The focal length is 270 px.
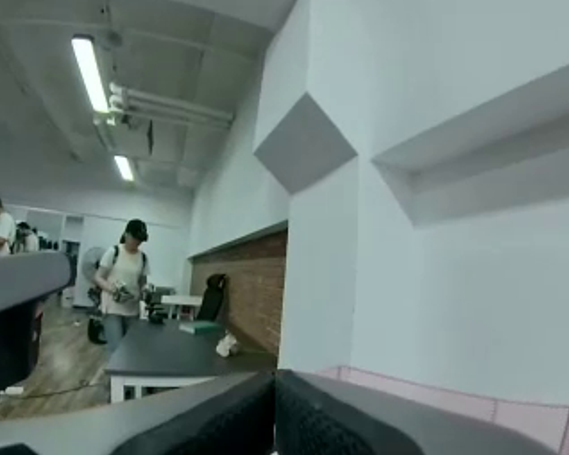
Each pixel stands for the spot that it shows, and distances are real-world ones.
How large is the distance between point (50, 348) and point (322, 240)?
3.79m

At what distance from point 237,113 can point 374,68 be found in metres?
2.23

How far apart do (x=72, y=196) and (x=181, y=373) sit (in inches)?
244.13

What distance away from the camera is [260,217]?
1501 millimetres

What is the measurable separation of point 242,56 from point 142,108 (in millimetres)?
1212

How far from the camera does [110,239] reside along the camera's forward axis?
543.8 centimetres

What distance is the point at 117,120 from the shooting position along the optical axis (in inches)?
109.96

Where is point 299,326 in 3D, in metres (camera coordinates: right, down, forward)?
(0.049, 0.309, 0.808)

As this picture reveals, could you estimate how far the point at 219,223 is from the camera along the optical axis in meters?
2.67

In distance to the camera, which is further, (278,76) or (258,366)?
(258,366)

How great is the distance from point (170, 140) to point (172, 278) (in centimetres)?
325.0

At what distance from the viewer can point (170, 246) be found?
19.315ft

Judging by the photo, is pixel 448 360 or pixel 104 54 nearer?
pixel 448 360

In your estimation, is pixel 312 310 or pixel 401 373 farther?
pixel 312 310

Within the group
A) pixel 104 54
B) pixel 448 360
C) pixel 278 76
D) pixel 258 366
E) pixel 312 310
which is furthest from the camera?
pixel 104 54

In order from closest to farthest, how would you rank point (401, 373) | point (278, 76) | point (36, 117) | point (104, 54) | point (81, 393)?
point (401, 373) → point (278, 76) → point (81, 393) → point (104, 54) → point (36, 117)

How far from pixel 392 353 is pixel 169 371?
87.8cm

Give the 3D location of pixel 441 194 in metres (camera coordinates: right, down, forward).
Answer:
(0.386, -0.084, 0.616)

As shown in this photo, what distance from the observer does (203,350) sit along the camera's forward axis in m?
1.35

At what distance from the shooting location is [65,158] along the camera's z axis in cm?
510.2

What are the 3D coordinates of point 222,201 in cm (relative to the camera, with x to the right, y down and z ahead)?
(-61.5, -26.2, 264.7)

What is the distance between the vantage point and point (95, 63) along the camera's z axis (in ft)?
6.30

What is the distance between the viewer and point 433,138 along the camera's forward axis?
52.5 cm
